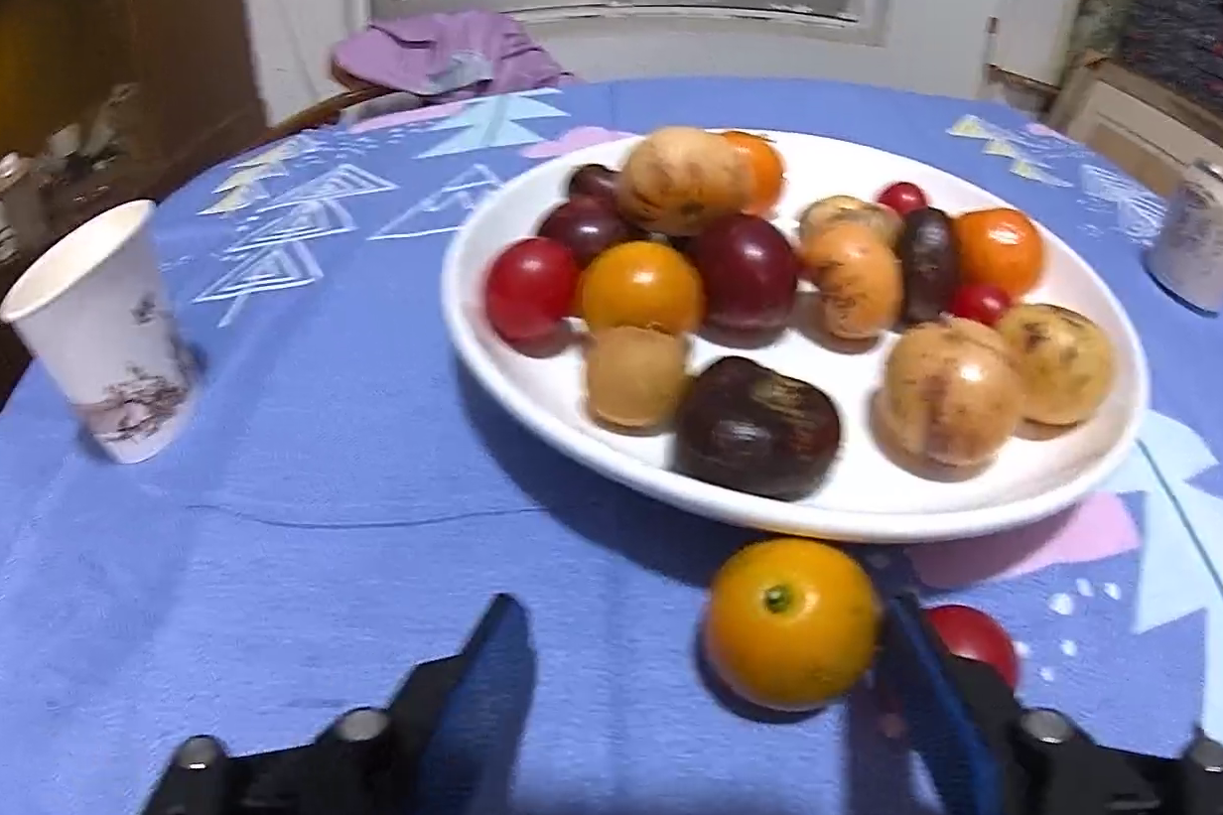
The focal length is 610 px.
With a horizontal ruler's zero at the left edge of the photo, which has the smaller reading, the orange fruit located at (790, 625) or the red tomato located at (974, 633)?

The orange fruit

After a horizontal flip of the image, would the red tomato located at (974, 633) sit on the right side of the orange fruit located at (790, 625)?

No

